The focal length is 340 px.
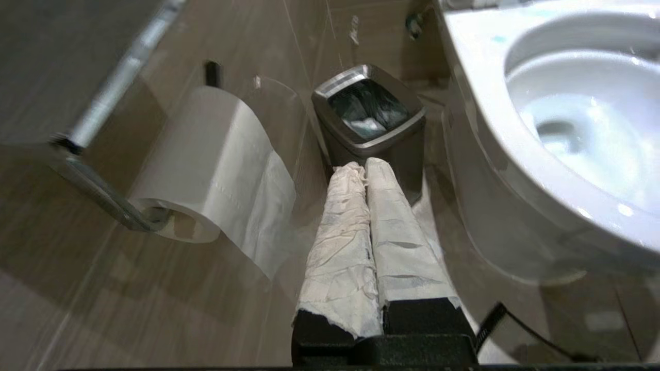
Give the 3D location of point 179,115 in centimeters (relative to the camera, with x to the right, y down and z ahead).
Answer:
(-11.3, -5.6, 25.2)

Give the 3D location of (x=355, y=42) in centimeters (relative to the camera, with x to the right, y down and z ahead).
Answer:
(7.5, -44.5, 101.3)

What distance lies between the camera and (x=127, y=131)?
0.273m

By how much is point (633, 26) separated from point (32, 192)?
0.764m

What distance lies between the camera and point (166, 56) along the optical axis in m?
0.318

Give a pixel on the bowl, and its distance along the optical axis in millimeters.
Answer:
(475, 67), 508 millimeters

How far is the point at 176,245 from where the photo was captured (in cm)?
32.6

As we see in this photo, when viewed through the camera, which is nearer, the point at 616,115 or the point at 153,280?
the point at 153,280

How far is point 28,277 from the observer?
0.662ft

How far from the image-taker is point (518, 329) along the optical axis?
66.3cm

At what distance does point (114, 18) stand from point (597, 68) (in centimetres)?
70.1

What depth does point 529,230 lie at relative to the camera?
523 mm

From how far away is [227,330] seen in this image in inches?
16.13

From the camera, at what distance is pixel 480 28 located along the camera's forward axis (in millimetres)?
551

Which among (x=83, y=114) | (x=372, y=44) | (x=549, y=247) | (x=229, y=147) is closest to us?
(x=83, y=114)

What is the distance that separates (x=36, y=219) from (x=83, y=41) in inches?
4.87

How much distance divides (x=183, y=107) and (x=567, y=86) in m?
0.644

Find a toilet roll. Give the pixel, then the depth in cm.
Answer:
[217,159], 23.6 cm

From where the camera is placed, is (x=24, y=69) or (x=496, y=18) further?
(x=496, y=18)
